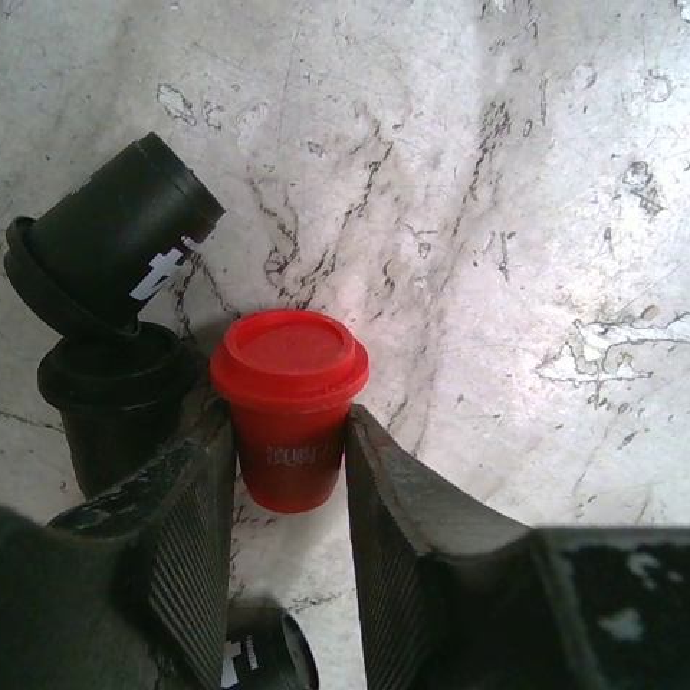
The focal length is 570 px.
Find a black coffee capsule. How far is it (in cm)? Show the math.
Pixel: (91, 262)
Edges: (38, 313), (189, 168)
Apparent size = sqrt((189 - 38)^2 + (313 - 168)^2) = 209 px
Physical size: about 4.4 cm
Distance from the camera = focal length * physical size / apparent size = 570 * 4.4 / 209 = 12.0 cm
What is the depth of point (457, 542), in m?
0.065
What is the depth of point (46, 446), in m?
0.165
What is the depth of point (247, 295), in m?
0.146
